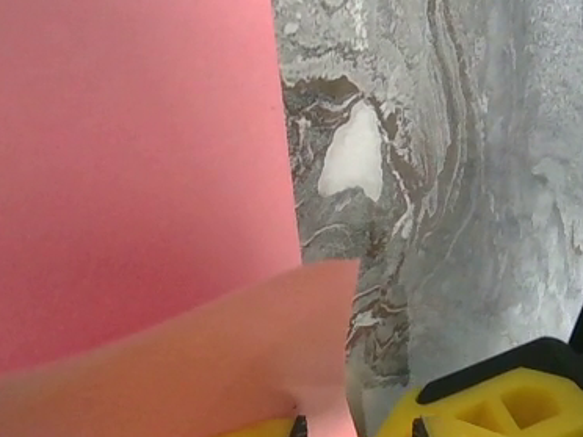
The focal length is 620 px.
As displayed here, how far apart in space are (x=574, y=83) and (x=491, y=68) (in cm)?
8.1

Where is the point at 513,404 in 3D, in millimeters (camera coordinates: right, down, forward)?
(48, 40, 129)

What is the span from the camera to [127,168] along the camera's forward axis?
0.247 ft

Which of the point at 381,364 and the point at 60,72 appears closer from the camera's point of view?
the point at 60,72

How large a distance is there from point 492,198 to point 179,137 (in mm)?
118

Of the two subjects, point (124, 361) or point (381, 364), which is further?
point (381, 364)

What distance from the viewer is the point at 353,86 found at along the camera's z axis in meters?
0.106

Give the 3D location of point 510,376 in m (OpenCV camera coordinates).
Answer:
(0.048, 0.035, 0.132)

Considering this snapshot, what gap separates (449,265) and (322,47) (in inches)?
3.24

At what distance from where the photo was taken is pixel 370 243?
4.84 inches

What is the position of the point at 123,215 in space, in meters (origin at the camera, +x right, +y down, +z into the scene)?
(-0.020, 0.000, 0.076)

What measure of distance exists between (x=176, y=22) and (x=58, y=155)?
21mm

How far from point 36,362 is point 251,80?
0.045 meters

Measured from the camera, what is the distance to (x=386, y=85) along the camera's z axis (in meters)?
0.114

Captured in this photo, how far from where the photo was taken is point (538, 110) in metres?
0.188

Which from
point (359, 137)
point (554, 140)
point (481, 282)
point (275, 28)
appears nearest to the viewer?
point (275, 28)

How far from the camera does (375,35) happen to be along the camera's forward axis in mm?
107

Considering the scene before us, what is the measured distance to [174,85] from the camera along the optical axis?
7.8 cm

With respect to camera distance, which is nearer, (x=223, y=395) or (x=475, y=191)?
(x=223, y=395)

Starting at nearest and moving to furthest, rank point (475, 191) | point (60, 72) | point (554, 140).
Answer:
point (60, 72) < point (475, 191) < point (554, 140)

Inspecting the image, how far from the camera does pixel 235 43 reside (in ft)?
0.273

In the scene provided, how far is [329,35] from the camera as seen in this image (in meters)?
0.097

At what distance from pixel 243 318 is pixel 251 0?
43 millimetres
